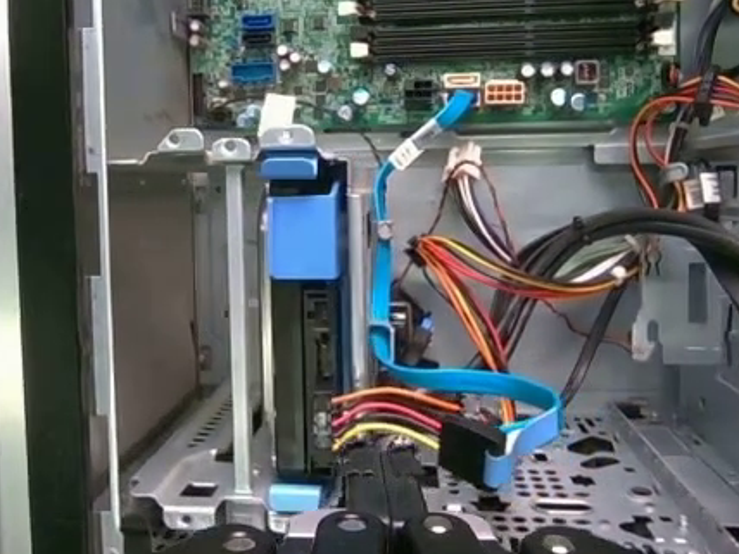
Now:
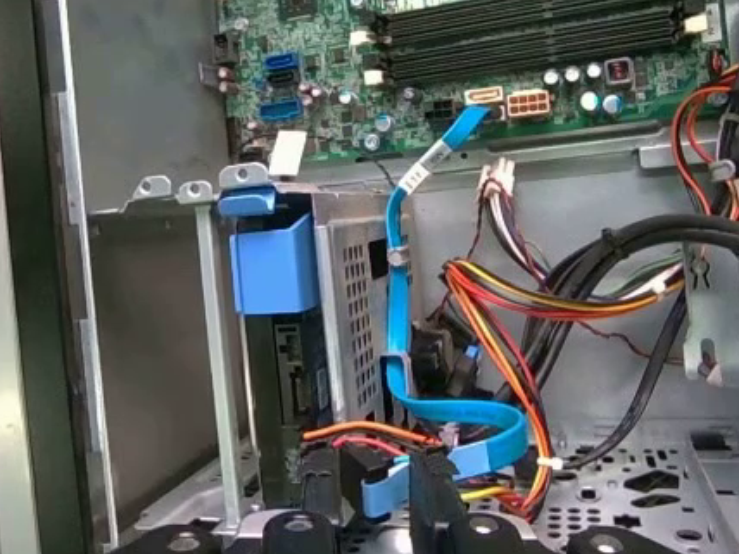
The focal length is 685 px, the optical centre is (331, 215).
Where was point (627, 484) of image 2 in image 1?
[570, 448]
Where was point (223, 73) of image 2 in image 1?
[195, 26]
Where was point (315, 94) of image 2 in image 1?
[293, 59]
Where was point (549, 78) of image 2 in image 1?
[527, 71]
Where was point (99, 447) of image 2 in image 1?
[105, 410]
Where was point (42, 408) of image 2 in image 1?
[43, 369]
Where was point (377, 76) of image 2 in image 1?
[363, 49]
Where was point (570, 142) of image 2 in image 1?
[533, 133]
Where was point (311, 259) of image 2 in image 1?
[343, 227]
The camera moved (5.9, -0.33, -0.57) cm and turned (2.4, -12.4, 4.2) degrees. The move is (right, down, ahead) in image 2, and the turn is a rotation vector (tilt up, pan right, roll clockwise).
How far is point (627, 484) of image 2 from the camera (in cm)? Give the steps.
Match in image 1: (570, 448)
Lens distortion: small
With the camera's turn undone = (570, 448) rotated by (-2.4, 12.4, -4.2) degrees = (779, 483)
Disparity in x = 779 − 627 = 152 px
Pixels from centre = 779 − 331 = 448 px
Depth = (focal length × move right − pixels from centre × move ahead) / disparity = (685 × 5.9 − 448 × (-0.57)) / 152 = (4041.5 − (-255.36)) / 152 = 4296.86 / 152 = 28.3 cm
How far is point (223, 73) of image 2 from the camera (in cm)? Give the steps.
Match in image 1: (195, 26)
Lens distortion: small
With the camera's turn undone = (195, 26) rotated by (-2.4, 12.4, -4.2) degrees = (334, 65)
Disparity in x = 334 − 223 = 111 px
Pixels from centre = 334 − 331 = 3 px
Depth = (focal length × move right − pixels from centre × move ahead) / disparity = (685 × 5.9 − 3 × (-0.57)) / 111 = (4041.5 − (-1.71)) / 111 = 4043.21 / 111 = 36.4 cm
